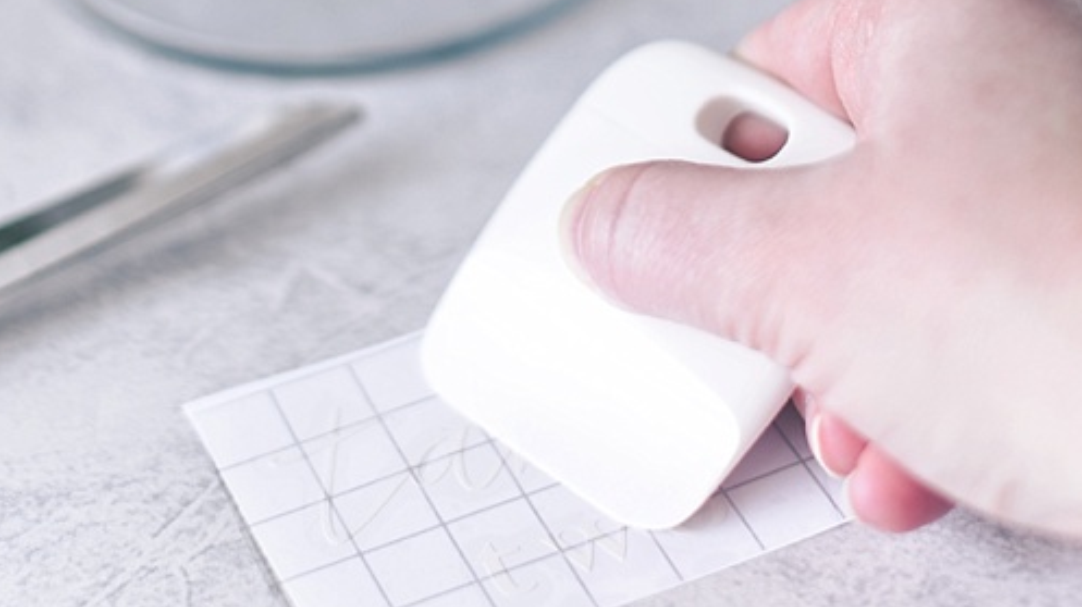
gripper opening for the white plastic scraper near [601, 351] (centimetres) ... 5.6
point-to-point distance the white plastic scraper near [601, 351]–the scissor blade near [94, 218] (centimetres) ... 10.2
